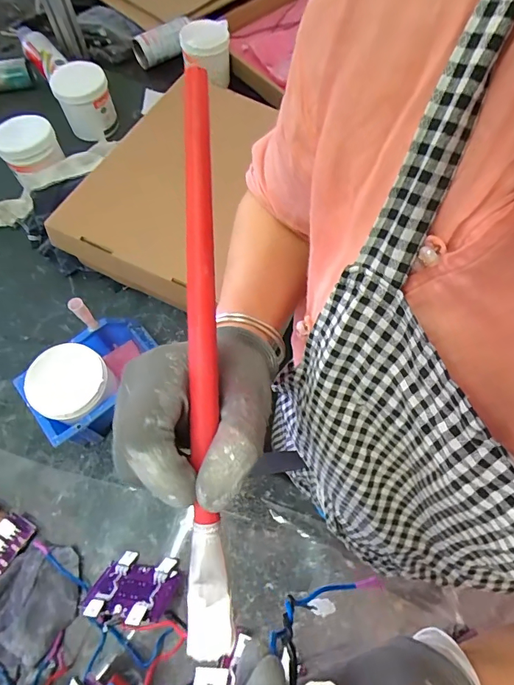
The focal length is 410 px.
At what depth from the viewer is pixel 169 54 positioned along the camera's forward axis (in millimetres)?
906

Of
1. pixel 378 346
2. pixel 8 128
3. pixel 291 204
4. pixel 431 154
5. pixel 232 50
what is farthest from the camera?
pixel 232 50

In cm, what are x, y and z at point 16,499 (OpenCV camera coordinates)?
(-32.3, 21.1, 55.4)

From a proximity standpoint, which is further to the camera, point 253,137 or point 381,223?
point 253,137

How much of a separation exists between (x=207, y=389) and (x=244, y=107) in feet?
2.605

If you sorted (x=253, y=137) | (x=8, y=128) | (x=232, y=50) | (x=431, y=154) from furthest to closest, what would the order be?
1. (x=253, y=137)
2. (x=232, y=50)
3. (x=8, y=128)
4. (x=431, y=154)

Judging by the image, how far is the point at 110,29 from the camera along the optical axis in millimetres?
933

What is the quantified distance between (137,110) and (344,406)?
34.09 inches

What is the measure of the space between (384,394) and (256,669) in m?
0.156

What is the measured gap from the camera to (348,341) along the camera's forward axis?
223 mm

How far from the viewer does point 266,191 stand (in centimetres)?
33.7

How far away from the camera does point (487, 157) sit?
0.162 metres

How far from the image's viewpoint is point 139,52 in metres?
0.909

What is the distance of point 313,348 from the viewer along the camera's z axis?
0.259 metres

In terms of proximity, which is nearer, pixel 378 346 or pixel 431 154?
pixel 431 154

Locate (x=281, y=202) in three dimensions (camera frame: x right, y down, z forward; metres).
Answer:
(0.019, -0.109, 0.323)

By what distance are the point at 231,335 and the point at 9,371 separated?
1.698ft

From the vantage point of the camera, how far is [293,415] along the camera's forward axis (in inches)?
13.00

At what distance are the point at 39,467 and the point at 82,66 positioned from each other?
73.9cm

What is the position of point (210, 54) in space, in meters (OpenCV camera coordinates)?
(-0.089, -0.558, 0.802)

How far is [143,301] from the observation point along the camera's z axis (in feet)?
2.222

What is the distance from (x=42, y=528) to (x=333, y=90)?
0.592 metres
